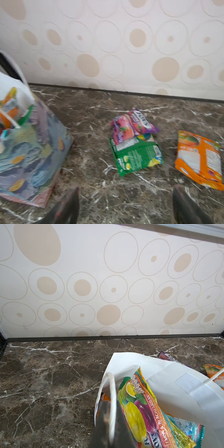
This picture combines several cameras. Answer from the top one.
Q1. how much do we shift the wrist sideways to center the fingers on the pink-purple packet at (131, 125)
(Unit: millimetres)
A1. Centering the tool tip on the pink-purple packet at (131, 125) calls for a sideways translation of 24 millimetres right.

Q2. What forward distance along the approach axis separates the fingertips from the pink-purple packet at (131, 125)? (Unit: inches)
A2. The approach-axis offset between the TCP and the pink-purple packet at (131, 125) is 12.7 inches.

